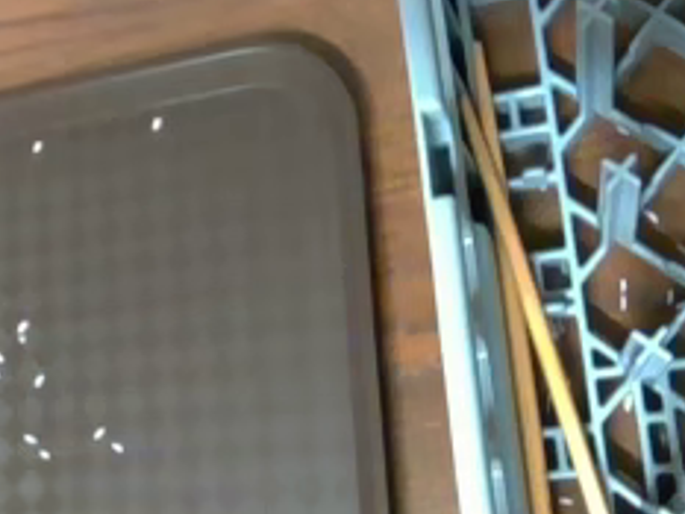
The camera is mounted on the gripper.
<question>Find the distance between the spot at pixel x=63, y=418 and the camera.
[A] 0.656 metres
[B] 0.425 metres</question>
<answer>[B] 0.425 metres</answer>
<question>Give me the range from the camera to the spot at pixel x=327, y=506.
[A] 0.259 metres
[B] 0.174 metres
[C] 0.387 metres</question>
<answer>[C] 0.387 metres</answer>
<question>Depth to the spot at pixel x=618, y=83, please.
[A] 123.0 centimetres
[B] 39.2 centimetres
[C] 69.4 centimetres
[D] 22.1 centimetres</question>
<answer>[B] 39.2 centimetres</answer>
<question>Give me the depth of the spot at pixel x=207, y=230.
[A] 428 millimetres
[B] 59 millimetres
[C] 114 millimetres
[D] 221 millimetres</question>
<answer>[A] 428 millimetres</answer>
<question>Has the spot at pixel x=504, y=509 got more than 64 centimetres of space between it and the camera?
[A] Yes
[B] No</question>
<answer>[B] No</answer>
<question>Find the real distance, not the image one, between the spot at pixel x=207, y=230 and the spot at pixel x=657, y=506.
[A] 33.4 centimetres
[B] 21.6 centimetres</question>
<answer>[B] 21.6 centimetres</answer>
